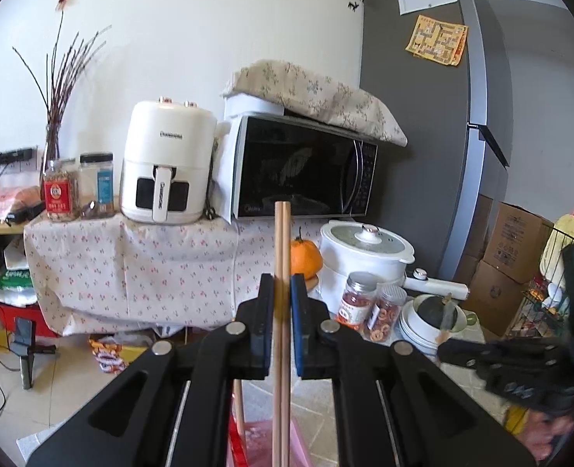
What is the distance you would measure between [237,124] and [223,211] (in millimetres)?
224

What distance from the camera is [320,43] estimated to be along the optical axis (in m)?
0.79

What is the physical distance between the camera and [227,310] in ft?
2.02

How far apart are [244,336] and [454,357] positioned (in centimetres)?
17.4

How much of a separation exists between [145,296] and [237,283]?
257 millimetres

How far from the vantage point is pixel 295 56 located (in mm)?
764

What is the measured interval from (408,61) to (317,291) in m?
0.92

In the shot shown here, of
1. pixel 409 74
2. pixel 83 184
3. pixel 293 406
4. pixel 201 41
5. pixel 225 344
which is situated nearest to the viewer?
pixel 225 344

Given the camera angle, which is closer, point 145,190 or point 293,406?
point 293,406

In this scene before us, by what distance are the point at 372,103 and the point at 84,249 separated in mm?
876

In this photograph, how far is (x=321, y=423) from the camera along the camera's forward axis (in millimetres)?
266

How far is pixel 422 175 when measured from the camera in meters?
0.73

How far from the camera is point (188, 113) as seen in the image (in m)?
0.46

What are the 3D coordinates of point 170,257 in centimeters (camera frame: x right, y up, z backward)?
(-28.4, -6.1, -53.4)

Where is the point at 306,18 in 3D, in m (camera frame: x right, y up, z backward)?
(0.090, 0.918, -0.710)

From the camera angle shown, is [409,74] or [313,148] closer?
[313,148]

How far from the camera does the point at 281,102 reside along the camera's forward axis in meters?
0.45

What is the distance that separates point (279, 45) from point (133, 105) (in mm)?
588

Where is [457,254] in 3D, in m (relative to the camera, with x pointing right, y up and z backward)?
(0.564, -0.075, -0.639)

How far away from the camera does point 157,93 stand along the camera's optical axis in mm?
595

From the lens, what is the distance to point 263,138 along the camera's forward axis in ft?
1.66

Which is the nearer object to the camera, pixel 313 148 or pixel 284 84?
pixel 284 84

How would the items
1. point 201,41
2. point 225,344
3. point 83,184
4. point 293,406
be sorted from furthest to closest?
point 201,41
point 83,184
point 293,406
point 225,344
